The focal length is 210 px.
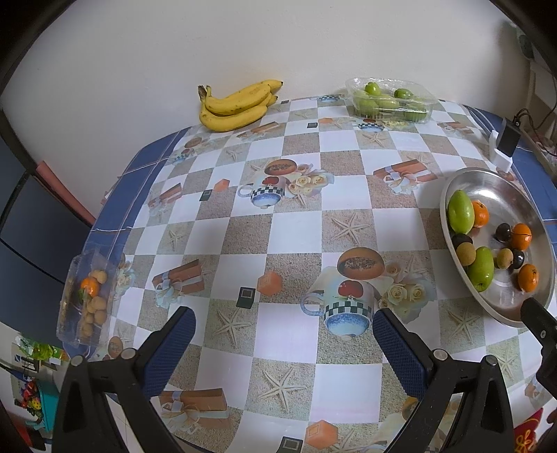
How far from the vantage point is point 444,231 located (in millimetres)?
182

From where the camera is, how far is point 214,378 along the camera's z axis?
19.8 centimetres

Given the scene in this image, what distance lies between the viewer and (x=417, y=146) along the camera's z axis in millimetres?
289

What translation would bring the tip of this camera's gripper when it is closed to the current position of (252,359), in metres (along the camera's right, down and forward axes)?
(-0.032, 0.086, 0.072)

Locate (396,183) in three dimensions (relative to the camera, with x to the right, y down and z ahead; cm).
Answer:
(16.2, -8.8, 26.3)

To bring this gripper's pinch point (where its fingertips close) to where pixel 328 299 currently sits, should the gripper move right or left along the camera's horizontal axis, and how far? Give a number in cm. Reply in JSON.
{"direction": "right", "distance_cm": 4.8}

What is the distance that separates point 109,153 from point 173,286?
30.99 inches

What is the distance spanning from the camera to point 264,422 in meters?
0.162

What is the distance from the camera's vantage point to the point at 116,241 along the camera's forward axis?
369mm

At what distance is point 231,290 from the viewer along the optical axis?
0.249m

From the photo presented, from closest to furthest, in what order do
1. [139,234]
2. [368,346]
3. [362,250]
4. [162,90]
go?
[368,346] < [362,250] < [139,234] < [162,90]

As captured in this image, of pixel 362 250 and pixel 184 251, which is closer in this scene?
pixel 362 250

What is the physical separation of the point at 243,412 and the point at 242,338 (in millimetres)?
86

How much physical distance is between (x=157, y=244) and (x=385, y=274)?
0.346 metres

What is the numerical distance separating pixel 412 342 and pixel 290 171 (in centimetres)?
29.9

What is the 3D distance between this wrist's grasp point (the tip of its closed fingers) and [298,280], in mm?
106

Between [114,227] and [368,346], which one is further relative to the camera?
[114,227]

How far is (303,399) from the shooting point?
17.0cm

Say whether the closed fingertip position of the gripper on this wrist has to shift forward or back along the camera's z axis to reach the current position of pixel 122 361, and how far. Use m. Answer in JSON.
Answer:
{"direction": "back", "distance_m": 0.075}

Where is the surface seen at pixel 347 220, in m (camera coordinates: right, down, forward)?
(0.081, -0.031, 0.257)

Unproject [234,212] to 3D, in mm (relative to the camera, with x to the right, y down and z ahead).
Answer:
(-71, -49, 310)

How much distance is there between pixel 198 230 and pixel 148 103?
533 millimetres

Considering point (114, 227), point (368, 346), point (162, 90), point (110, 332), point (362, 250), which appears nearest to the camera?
point (368, 346)

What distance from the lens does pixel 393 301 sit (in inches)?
7.68

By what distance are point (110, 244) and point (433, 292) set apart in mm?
590

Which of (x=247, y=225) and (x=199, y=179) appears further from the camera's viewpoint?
(x=199, y=179)

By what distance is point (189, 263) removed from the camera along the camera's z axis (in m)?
0.285
